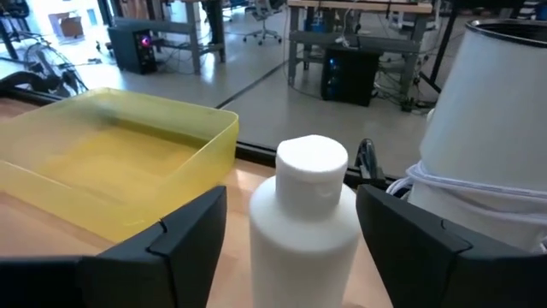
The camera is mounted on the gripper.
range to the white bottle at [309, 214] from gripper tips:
0.8 cm
